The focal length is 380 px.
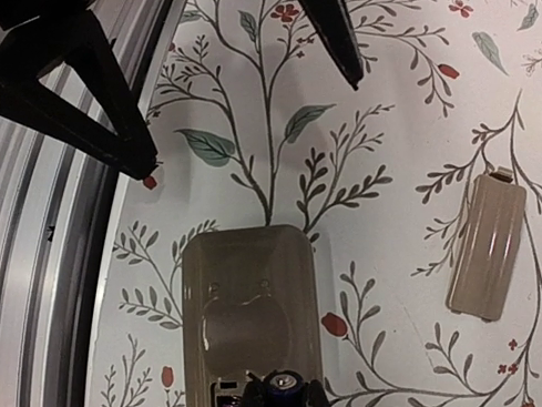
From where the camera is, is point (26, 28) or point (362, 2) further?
point (362, 2)

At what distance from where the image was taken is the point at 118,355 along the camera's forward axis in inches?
5.68

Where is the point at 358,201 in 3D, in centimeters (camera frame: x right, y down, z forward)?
(3.6, -0.1, 15.1)

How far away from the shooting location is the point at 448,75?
0.17 m

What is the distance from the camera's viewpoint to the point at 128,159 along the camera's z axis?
13.9 centimetres

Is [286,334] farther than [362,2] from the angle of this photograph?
No

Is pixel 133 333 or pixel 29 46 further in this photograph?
pixel 133 333

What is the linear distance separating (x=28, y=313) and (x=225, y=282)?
11.4 centimetres

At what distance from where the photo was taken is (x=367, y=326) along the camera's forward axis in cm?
13.3

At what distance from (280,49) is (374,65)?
0.05 meters

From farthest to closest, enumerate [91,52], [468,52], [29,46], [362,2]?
1. [362,2]
2. [468,52]
3. [91,52]
4. [29,46]

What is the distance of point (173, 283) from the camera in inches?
5.97

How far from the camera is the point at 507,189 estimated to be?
0.430 ft

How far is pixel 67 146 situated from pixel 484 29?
24.4cm

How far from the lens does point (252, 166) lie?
6.49 inches

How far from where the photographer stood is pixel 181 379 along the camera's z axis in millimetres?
137

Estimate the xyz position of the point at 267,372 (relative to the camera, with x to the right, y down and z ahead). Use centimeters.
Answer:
(-0.1, 5.4, 11.4)

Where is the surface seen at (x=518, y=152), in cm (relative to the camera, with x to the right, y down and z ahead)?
(11.3, -2.3, 14.6)

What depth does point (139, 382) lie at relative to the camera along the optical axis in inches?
5.47

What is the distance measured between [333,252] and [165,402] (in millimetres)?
91

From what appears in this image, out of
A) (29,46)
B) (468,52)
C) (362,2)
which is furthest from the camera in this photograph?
(362,2)

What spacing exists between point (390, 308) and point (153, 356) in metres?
0.10

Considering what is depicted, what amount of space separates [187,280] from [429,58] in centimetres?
15.5
